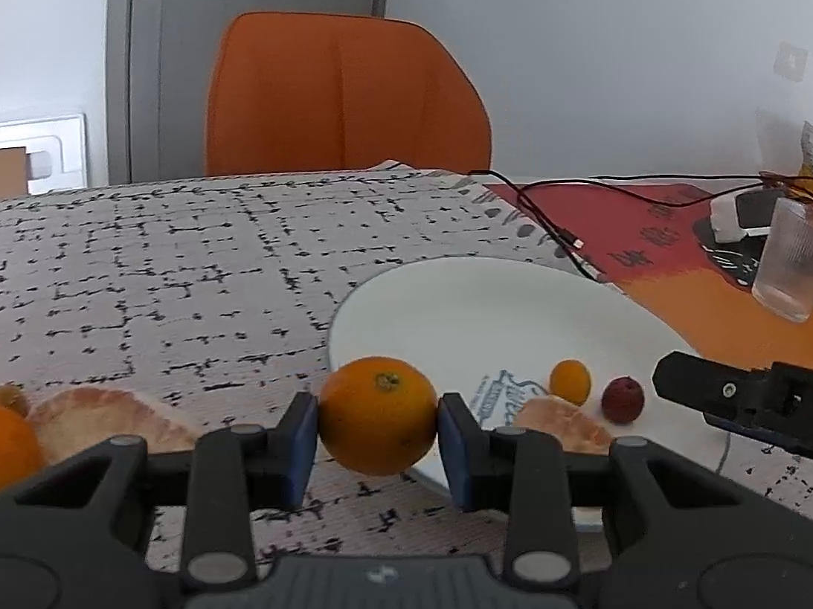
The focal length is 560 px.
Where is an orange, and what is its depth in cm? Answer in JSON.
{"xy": [376, 403], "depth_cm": 13.2}
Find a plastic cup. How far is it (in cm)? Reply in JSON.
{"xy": [805, 245], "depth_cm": 39.6}
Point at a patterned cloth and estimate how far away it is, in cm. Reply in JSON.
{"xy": [198, 296], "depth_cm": 32.6}
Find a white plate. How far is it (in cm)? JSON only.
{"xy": [483, 326], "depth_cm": 32.5}
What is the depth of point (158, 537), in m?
0.18
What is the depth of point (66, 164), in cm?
145.1
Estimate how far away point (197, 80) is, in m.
1.54
